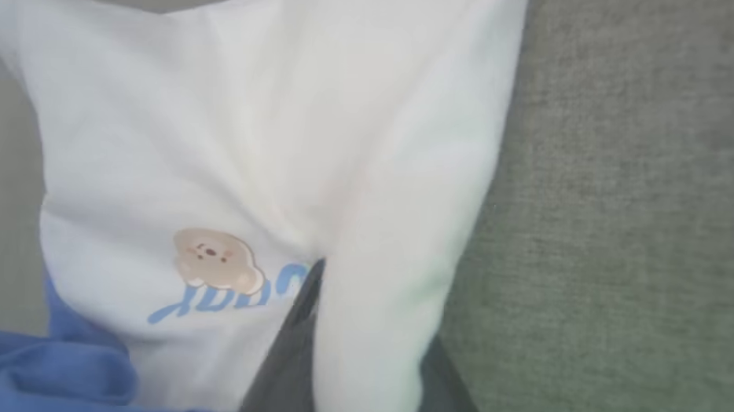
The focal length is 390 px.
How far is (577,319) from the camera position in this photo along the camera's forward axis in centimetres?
8.4

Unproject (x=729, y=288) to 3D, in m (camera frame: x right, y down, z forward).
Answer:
(0.066, 0.015, 0.072)

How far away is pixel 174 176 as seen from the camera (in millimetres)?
123

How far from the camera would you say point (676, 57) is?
8.2cm

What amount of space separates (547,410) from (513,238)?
0.04 metres

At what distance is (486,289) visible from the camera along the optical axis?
0.09 metres

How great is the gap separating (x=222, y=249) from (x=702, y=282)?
0.12 metres

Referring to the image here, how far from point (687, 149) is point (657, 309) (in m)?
0.03

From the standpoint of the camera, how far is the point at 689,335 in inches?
2.92

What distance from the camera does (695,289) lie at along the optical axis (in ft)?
0.24

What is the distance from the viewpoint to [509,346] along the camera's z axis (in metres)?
0.09

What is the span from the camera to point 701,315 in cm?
7.4

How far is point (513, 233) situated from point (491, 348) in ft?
0.09

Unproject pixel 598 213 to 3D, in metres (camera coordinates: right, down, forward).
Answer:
(0.048, 0.002, 0.084)

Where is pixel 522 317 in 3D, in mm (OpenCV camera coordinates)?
(35, 26, 89)

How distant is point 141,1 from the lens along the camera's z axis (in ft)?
0.66

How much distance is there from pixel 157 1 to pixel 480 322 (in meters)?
0.21
